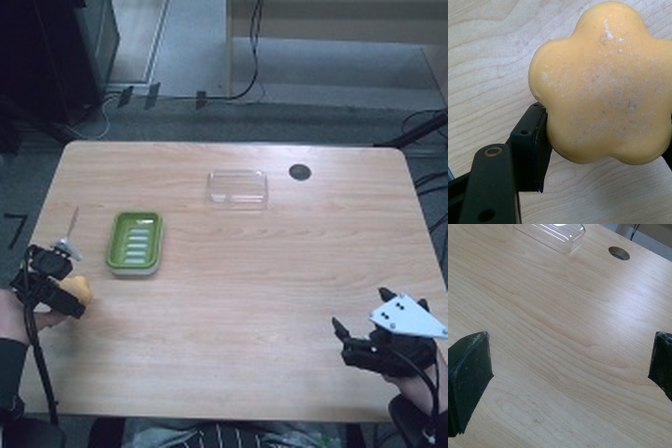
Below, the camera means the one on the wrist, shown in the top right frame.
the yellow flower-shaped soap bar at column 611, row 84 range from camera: 0.07 m.
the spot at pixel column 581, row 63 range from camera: 0.08 m.
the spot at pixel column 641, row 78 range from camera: 0.07 m.
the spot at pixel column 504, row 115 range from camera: 0.15 m.
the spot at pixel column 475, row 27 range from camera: 0.15 m.
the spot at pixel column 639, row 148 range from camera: 0.08 m.
